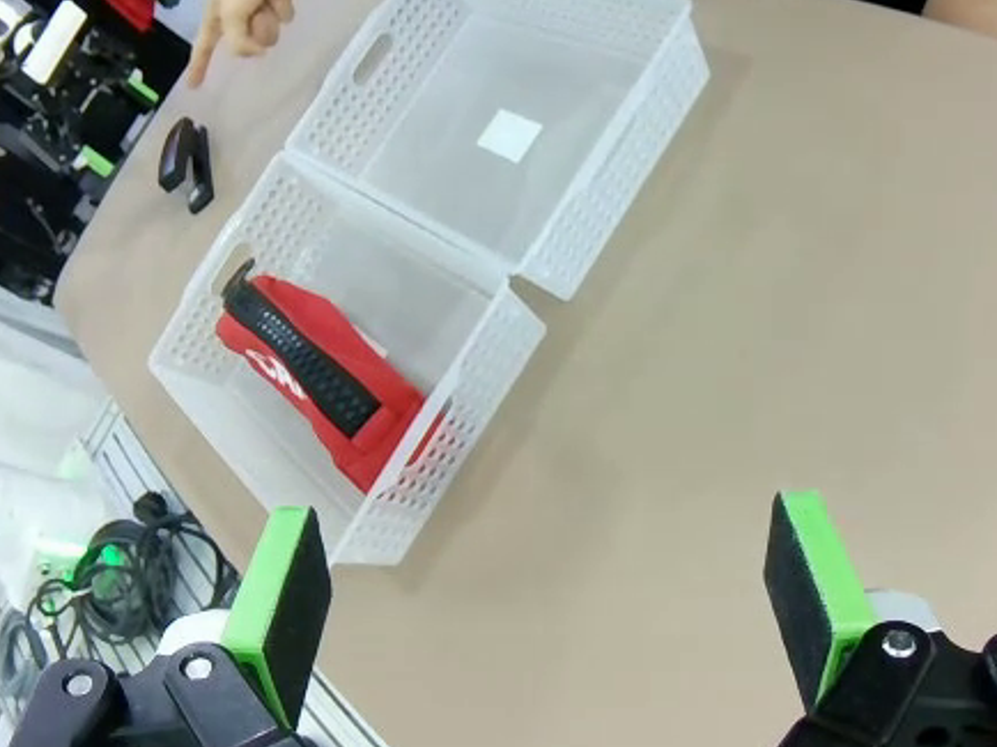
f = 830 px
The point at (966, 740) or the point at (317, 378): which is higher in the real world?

The point at (966, 740)

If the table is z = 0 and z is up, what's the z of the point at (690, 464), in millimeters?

Approximately 0 millimetres

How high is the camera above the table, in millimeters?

Approximately 449 millimetres

